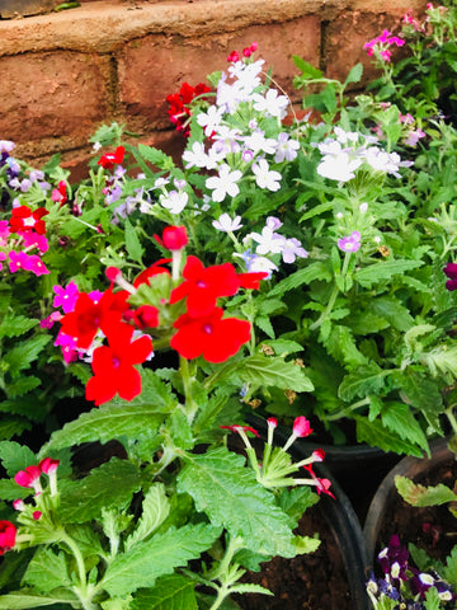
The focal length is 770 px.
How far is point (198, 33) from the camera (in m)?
0.55
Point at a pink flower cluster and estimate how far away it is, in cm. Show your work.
Position in the image: (384, 45)
Edges: (366, 50), (403, 40)
Size in the image = sqrt((403 - 366)^2 + (50 - 40)^2) = 38 px
Physical size ≈ 3.0 cm
Depth = focal length * physical size / size in the image = 770 * 3.0 / 38 = 60.8 cm
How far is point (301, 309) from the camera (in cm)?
44.0
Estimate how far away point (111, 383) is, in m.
0.26
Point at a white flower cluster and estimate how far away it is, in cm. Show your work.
Position in the image: (356, 156)
Edges: (320, 151), (411, 162)
Size in the image = sqrt((411 - 320)^2 + (162 - 151)^2) = 92 px
Physical size ≈ 4.6 cm
Depth = focal length * physical size / size in the image = 770 * 4.6 / 92 = 38.5 cm
